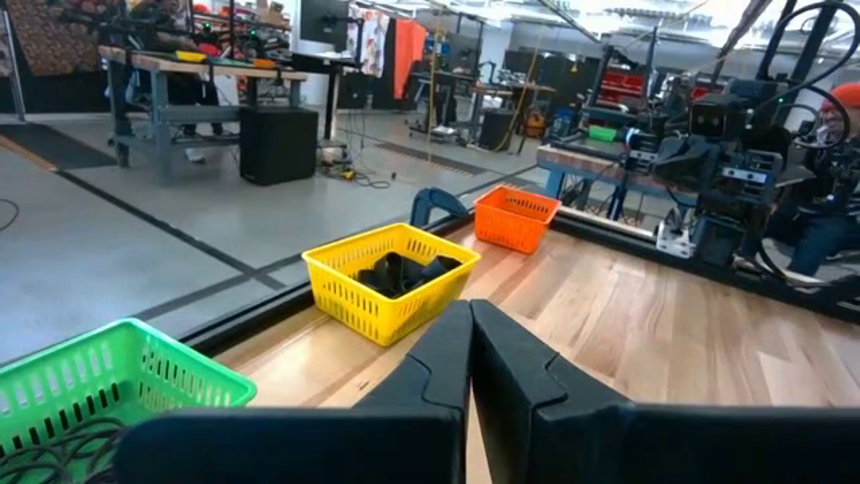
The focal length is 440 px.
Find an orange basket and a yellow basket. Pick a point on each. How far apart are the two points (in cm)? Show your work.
Orange basket: pixel (508, 226), depth ≈ 63.2 cm
Yellow basket: pixel (383, 317), depth ≈ 36.0 cm
Offset in the image plane ≈ 17.4 cm
Depth offset = 63.2 - 36.0 = 27.2 cm
Distance = sqrt(offset in the image plane^2 + depth offset^2) = sqrt(17.4^2 + 27.2^2) = 32.3 cm
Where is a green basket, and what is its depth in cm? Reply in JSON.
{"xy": [121, 374], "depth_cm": 27.4}
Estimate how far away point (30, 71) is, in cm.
371.2
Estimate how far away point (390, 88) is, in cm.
564.4
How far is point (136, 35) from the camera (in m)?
3.060
